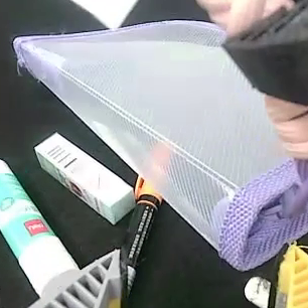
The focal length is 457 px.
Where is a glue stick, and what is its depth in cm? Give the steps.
Position in the image: (16, 217)
Edges: (3, 233), (38, 210)
Size in the image = √((38 - 3)² + (233 - 210)²) = 42 px
Real size ≈ 1.8 cm
Distance from the camera = focal length · real size / size in the image = 457 · 1.8 / 42 = 19.6 cm
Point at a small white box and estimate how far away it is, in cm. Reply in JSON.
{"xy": [84, 177], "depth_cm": 22.6}
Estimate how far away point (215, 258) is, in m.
0.219
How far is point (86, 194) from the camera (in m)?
0.227
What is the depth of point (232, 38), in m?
0.099
